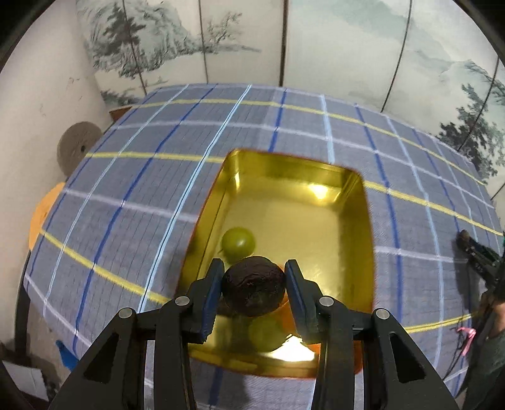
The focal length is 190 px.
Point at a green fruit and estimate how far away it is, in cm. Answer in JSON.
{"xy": [237, 241], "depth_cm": 19.0}
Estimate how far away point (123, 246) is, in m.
0.218
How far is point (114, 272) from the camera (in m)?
0.198
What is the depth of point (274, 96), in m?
0.433
